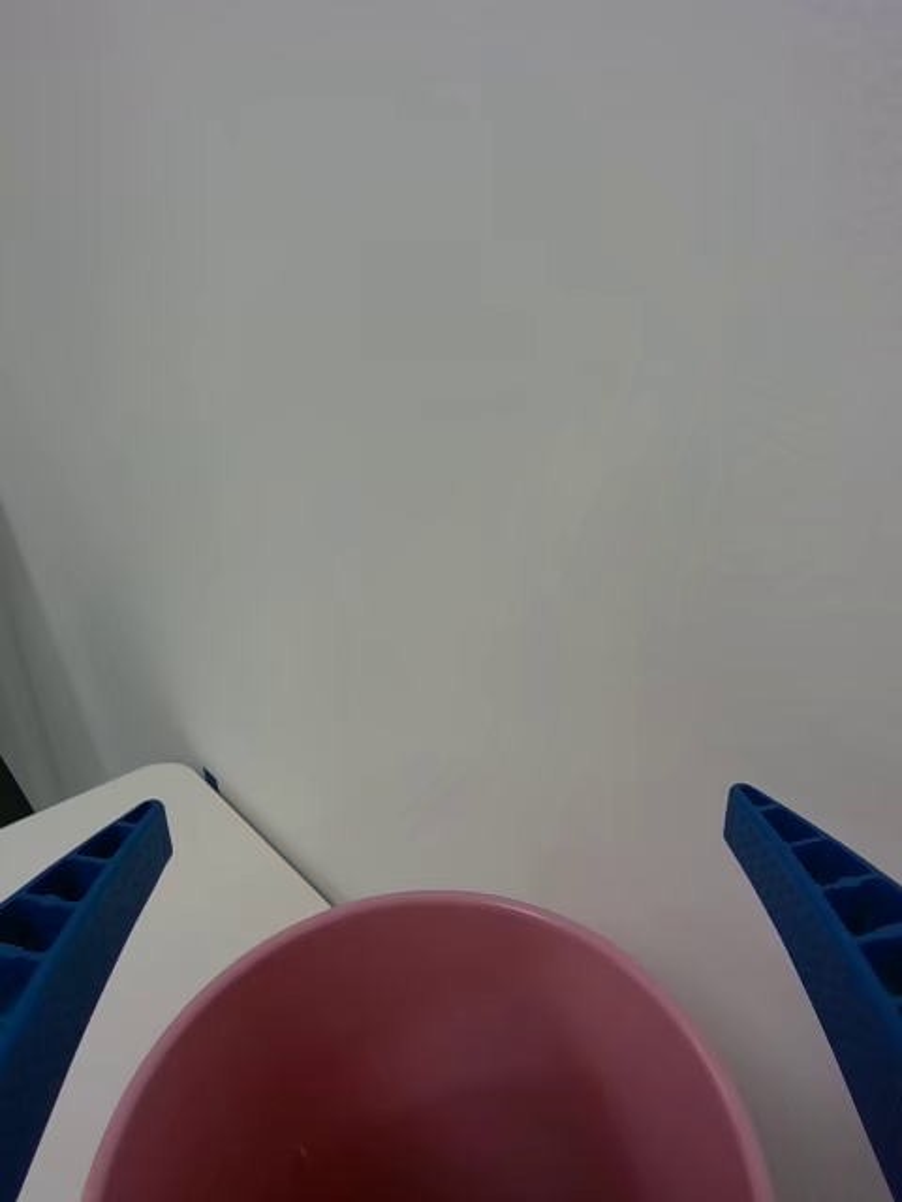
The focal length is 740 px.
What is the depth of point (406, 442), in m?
0.349
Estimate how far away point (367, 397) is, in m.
0.362
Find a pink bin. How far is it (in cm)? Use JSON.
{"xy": [412, 1045], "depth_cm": 27.0}
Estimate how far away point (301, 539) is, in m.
0.449
